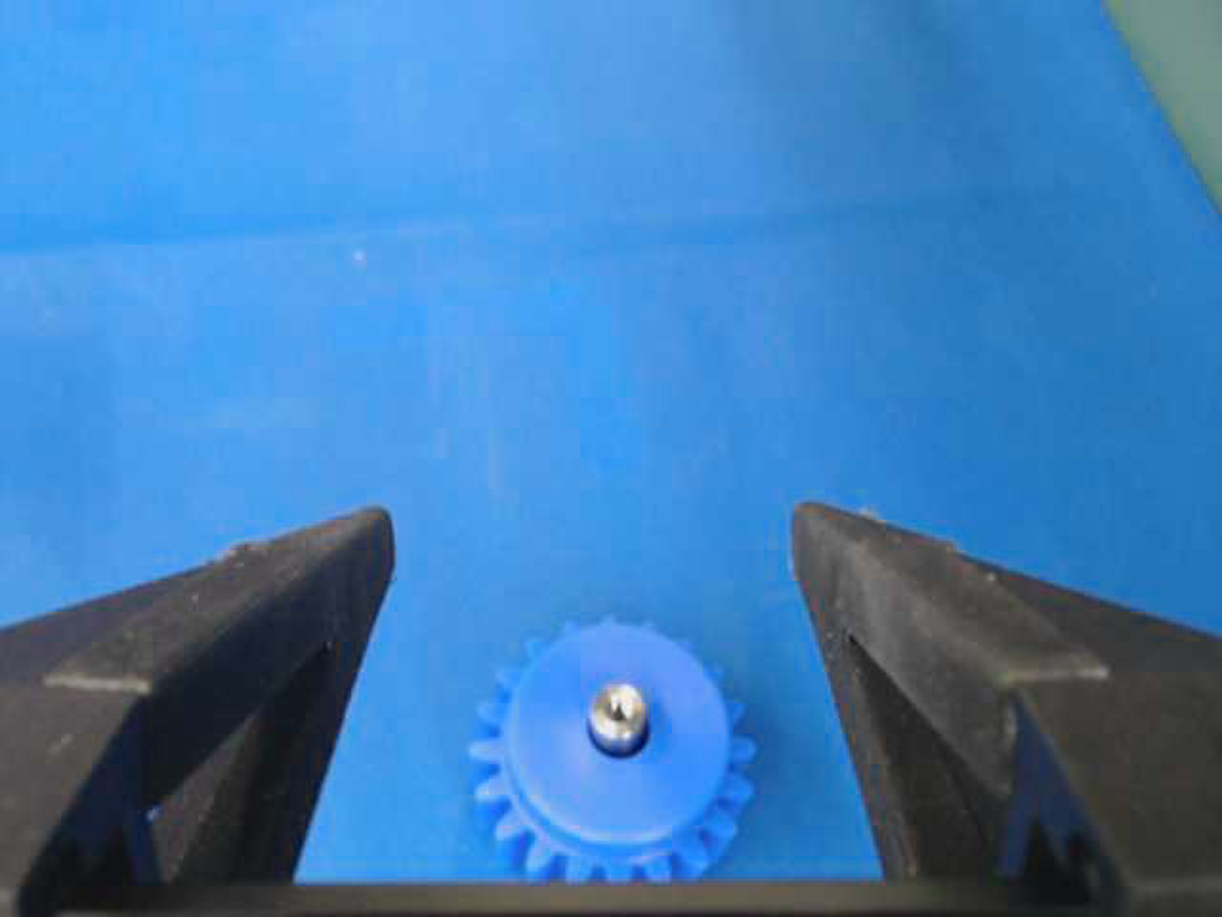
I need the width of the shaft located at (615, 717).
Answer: Roughly 1.2 centimeters
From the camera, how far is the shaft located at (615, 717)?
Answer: Roughly 25.8 centimeters
